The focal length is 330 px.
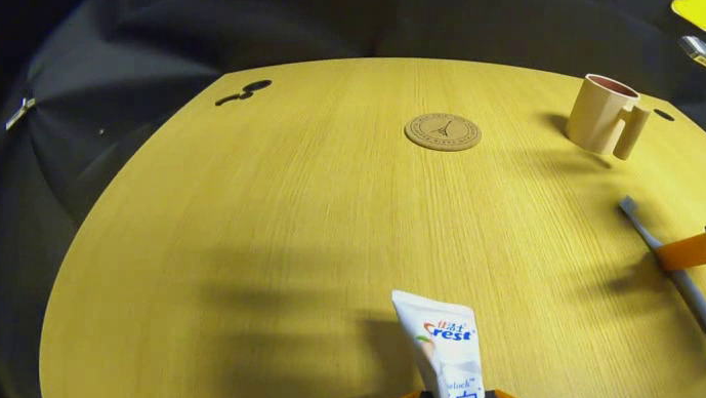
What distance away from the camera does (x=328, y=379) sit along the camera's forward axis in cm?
17.6

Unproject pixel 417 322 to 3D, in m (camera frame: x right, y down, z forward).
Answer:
(0.026, 0.059, 0.128)

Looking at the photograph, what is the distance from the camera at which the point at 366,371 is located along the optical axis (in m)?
0.177

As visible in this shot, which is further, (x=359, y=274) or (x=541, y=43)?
(x=541, y=43)

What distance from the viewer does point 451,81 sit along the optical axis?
51.3 cm

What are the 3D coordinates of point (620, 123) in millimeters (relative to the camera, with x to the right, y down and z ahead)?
(309, -124, 294)

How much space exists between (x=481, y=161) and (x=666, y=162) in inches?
12.04

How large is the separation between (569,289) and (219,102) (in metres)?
0.605

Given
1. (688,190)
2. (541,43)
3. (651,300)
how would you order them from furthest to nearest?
(541,43)
(688,190)
(651,300)

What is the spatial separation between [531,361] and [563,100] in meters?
0.506

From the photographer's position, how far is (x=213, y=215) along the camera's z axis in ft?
1.011

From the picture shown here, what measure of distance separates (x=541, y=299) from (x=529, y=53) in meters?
0.598

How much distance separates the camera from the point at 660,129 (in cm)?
39.3

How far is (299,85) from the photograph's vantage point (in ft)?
1.778

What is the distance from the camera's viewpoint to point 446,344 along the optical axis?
12.0 cm

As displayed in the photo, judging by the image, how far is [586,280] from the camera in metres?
0.201

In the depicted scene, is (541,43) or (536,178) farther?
(541,43)
